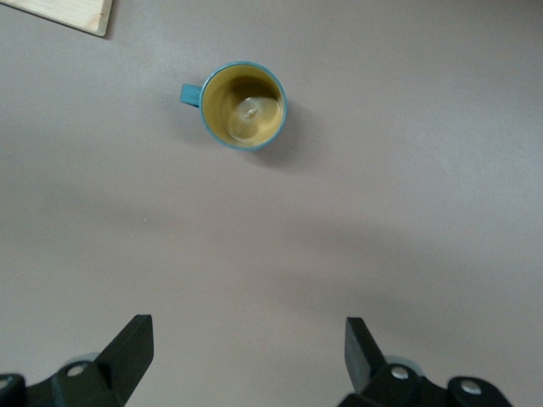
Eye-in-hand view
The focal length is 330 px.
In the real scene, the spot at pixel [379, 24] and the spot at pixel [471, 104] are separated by 5.8 inches, point to point.
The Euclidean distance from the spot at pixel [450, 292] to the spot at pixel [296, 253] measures 8.6 inches.
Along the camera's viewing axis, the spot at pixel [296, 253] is 17.1 inches out.
